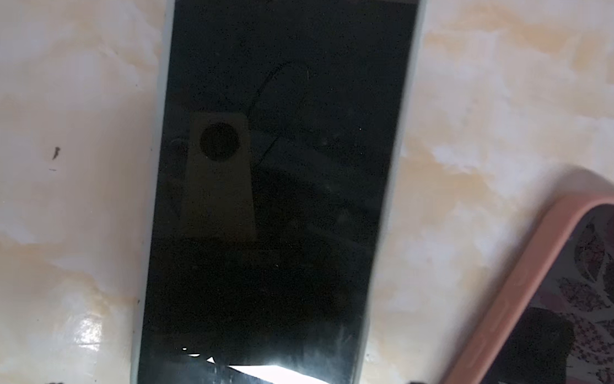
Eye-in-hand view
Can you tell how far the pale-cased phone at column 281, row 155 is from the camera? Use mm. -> Approx. 113mm
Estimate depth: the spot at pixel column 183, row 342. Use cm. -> Approx. 11.1cm
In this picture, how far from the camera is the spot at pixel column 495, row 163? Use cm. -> Approx. 14.2cm
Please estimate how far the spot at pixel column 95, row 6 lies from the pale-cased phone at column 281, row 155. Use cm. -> Approx. 7.2cm
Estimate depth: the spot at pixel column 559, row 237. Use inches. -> Approx. 5.4in
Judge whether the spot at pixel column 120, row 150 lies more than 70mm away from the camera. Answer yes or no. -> Yes
